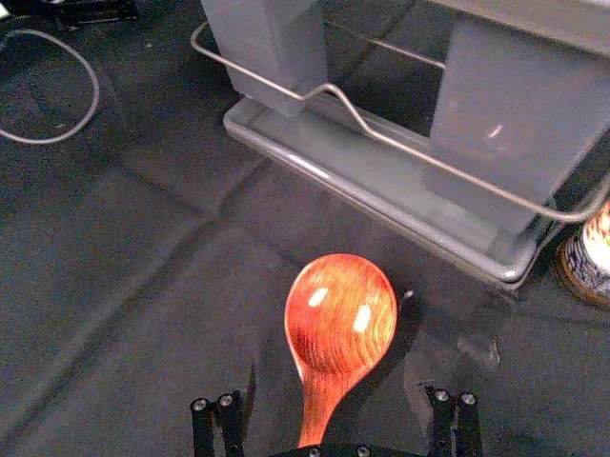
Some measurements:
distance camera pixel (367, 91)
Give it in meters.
Roughly 0.310 meters.
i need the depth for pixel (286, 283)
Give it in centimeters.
Roughly 24.8 centimeters.
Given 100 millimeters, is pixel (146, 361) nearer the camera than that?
No.
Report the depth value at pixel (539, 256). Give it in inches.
Roughly 9.1 inches.
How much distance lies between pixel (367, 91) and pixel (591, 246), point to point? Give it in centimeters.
Roughly 19.6 centimeters.
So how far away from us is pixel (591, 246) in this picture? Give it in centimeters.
Roughly 18.7 centimeters.
